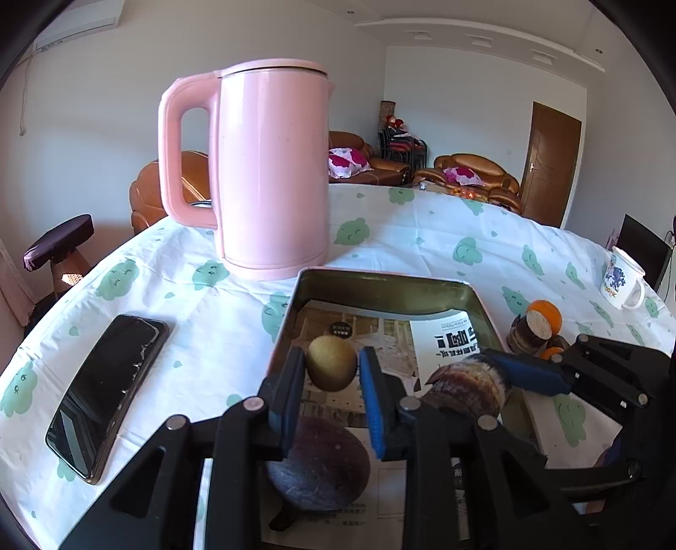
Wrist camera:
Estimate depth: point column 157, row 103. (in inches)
52.8 in

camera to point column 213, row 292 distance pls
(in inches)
9.8 in

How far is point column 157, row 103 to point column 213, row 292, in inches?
90.2 in

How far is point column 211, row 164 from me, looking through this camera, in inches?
8.6 in

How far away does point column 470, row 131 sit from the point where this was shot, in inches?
121.5 in

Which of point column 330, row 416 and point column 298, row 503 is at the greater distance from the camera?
Point column 330, row 416

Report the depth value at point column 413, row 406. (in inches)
2.9 in

